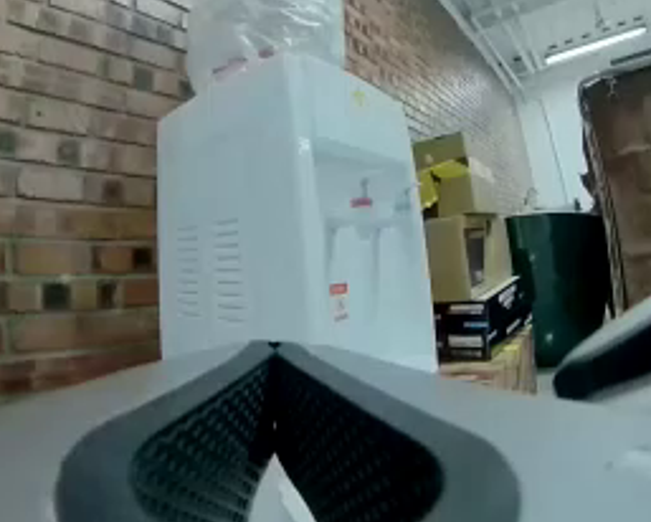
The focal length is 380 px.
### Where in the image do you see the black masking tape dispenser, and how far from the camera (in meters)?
I can't tell, because I don't see any black masking tape dispenser.

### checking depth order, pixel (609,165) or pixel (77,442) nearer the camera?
That's pixel (77,442).

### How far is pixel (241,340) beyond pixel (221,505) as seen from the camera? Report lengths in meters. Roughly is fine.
Roughly 0.32 meters.

